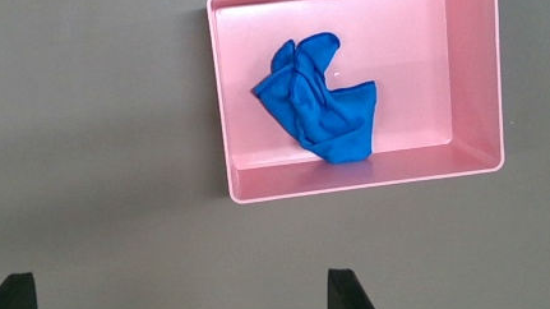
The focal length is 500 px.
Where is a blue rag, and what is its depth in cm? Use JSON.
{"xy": [329, 120], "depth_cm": 61.3}
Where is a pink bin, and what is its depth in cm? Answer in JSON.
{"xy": [417, 31], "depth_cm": 63.1}
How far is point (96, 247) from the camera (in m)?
0.67
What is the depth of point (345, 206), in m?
0.66
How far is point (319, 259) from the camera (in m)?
0.67
